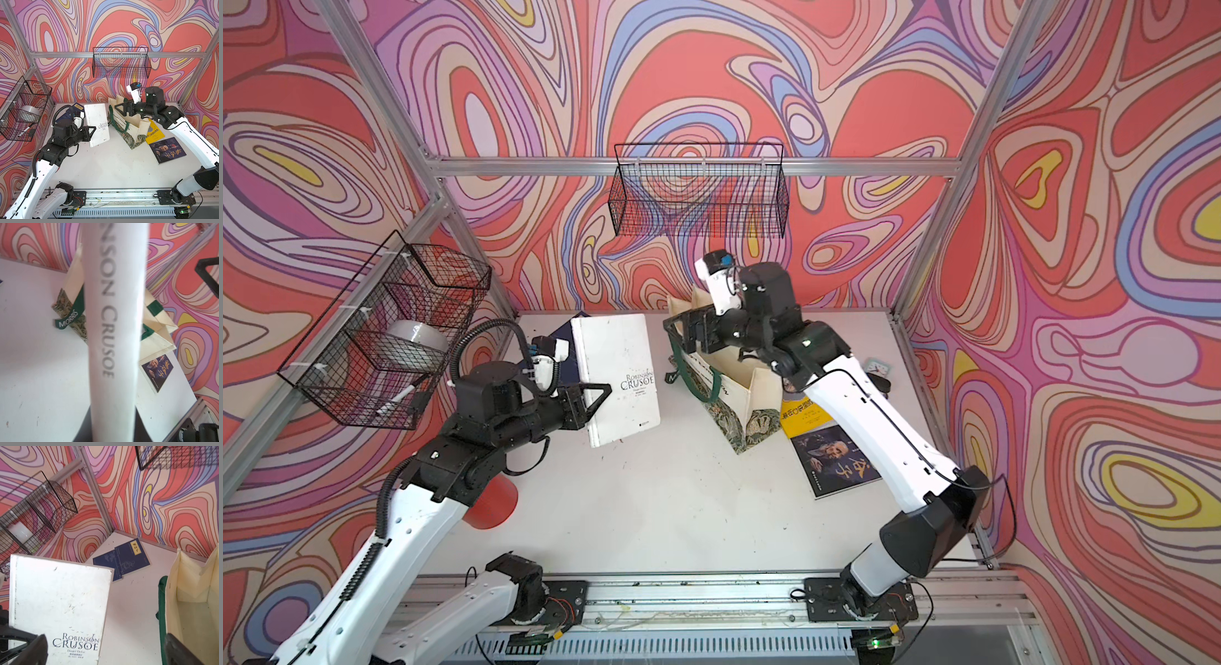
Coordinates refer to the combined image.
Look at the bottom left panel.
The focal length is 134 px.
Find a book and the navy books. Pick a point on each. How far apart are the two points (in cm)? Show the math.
Book: pixel (58, 611), depth ≈ 22.0 cm
Navy books: pixel (126, 557), depth ≈ 64.6 cm
Difference across the image ≈ 20.2 cm
Depth difference = 64.6 - 22.0 = 42.6 cm
Distance = sqrt(difference across the image^2 + depth difference^2) = sqrt(20.2^2 + 42.6^2) = 47.1 cm
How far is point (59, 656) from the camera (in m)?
0.237
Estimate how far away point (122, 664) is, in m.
0.403
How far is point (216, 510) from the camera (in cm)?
40.2
